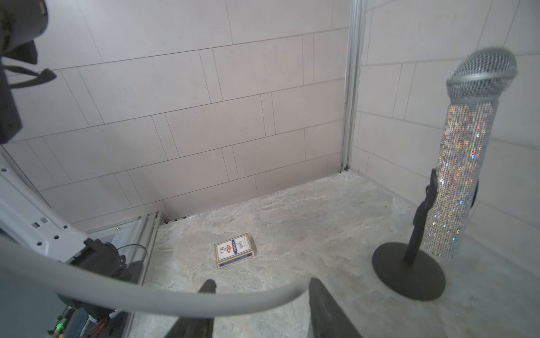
Question: For alignment with the card deck at <235, 250>, would you move the gripper left or right?
A. right
B. left
Answer: B

Question: Along the approach axis only, how far from the fingertips to the glittery microphone at <467, 160>?
A. 140 millimeters
B. 65 millimeters
Answer: A

Question: What's the remaining forward stroke to the card deck at <235, 250>?
A. 517 millimeters
B. 277 millimeters
C. 148 millimeters
D. 966 millimeters
Answer: B

